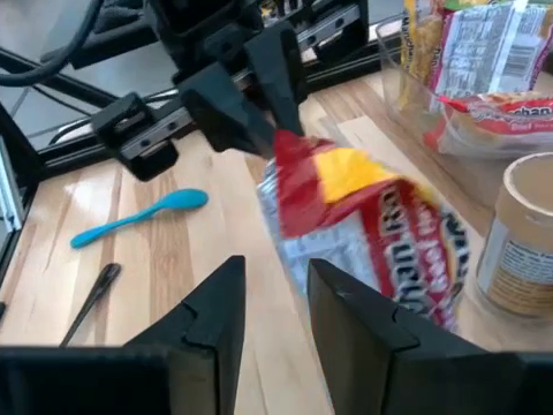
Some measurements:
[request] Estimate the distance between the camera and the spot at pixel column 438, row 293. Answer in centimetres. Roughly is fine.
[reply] 13
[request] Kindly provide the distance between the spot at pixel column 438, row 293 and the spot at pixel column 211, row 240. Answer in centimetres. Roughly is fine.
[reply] 30
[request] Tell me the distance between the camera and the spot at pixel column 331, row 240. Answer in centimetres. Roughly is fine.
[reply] 13
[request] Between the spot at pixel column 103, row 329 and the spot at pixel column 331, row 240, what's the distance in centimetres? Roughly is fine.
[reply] 30
